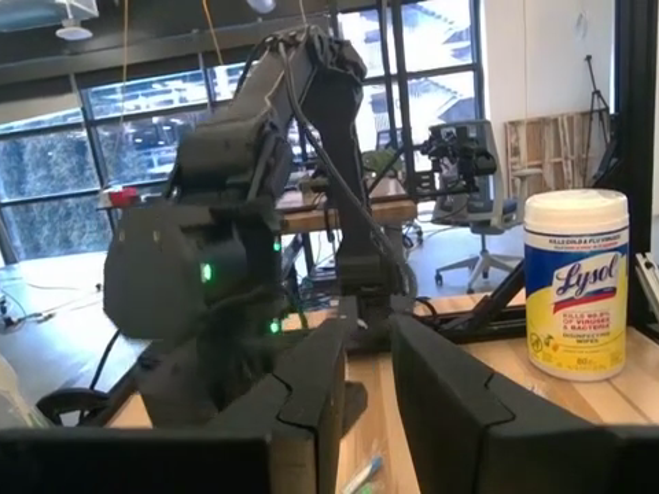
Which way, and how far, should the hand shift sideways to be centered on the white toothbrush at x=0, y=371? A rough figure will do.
Probably 26 cm left.

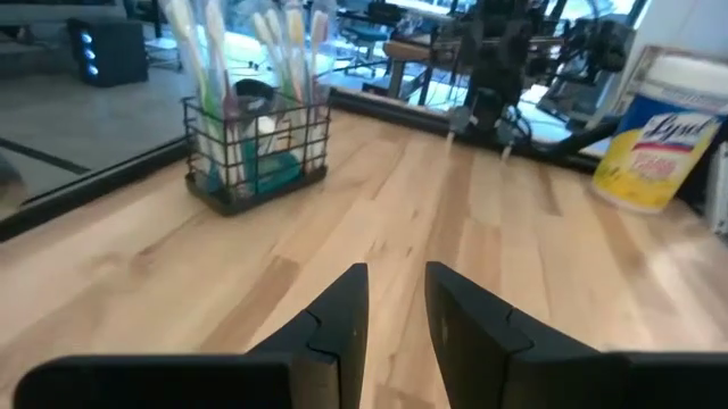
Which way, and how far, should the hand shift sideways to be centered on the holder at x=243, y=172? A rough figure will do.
Probably 14 cm left.

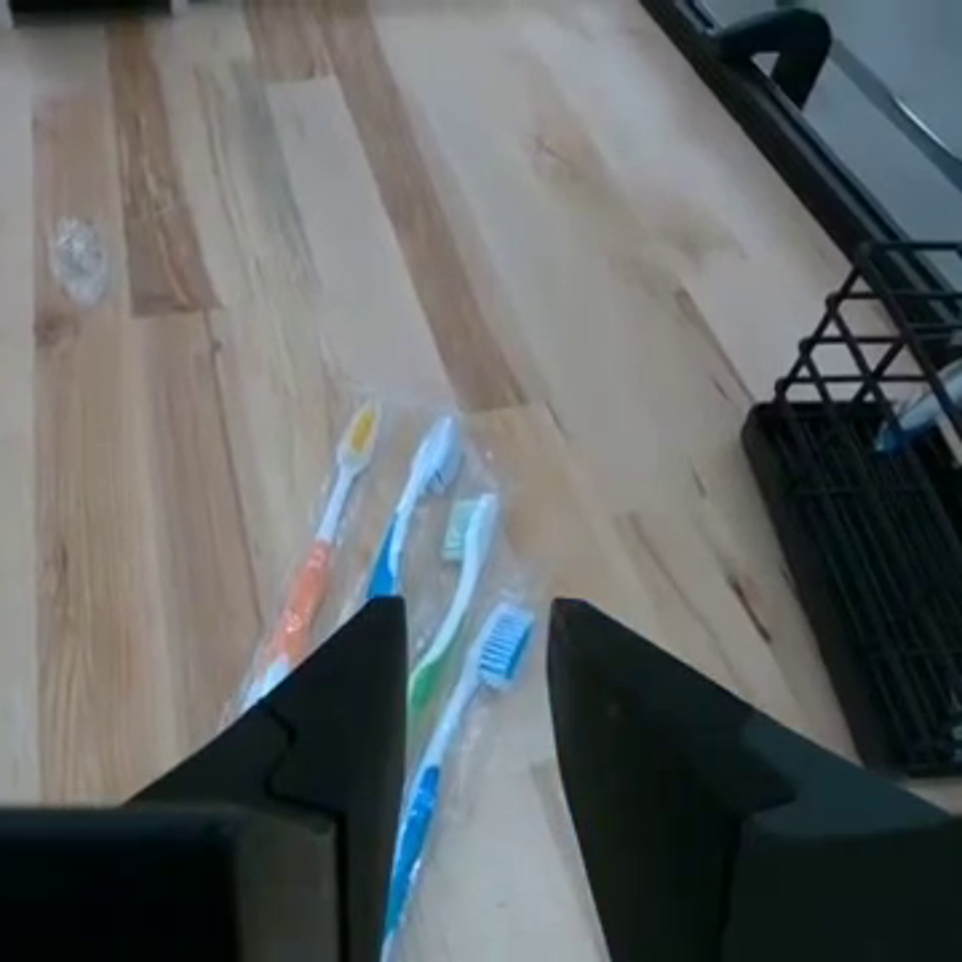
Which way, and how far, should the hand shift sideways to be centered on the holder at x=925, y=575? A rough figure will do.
Probably 18 cm right.

